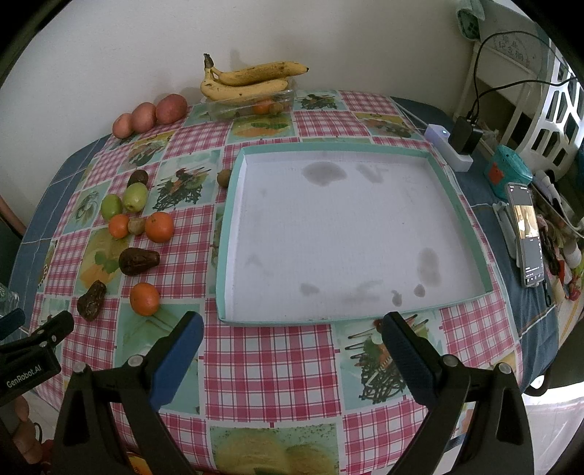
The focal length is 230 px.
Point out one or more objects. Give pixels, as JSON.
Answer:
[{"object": "empty shallow tray", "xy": [456, 190]}, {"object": "phone", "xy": [526, 234]}]

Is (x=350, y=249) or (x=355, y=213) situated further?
(x=355, y=213)

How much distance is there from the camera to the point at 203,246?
25.1cm

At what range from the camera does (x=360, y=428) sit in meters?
0.15

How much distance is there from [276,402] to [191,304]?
5.14 inches

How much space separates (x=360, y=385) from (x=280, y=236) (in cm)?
17.5

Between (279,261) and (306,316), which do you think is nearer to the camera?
(306,316)

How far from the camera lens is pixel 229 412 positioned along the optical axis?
16.1cm

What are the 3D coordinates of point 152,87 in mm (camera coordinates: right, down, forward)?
(-372, -438, 389)

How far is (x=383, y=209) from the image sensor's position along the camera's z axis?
0.26 meters

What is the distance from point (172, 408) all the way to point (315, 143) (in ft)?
1.20

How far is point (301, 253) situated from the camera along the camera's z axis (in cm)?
23.7

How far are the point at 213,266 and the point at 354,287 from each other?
0.15 m

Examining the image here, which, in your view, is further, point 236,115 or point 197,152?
point 236,115

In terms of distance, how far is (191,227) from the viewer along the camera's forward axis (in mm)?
264

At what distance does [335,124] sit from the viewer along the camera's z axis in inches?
14.08

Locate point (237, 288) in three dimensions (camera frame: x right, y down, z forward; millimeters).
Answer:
(-54, 38, 221)

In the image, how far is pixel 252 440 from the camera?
147mm
